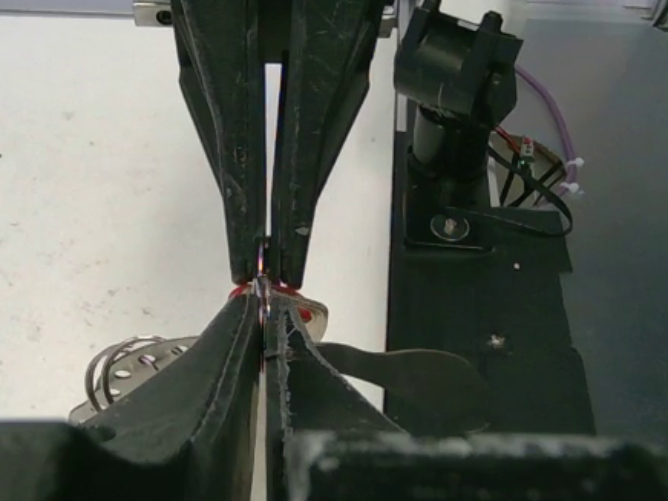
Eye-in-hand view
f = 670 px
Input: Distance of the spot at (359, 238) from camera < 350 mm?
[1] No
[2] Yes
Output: [1] No
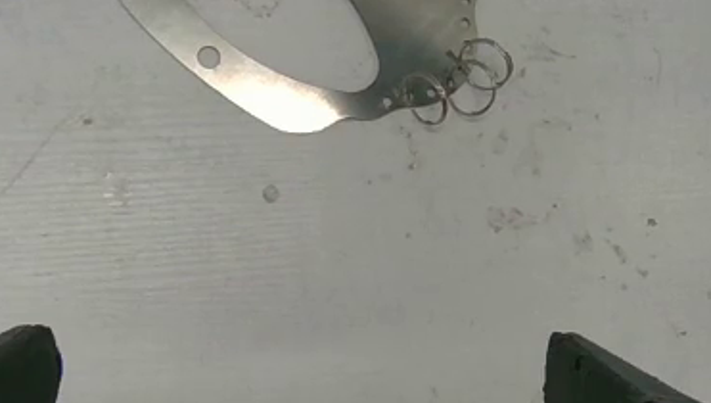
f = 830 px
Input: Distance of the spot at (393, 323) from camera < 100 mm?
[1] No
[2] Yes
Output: [1] No
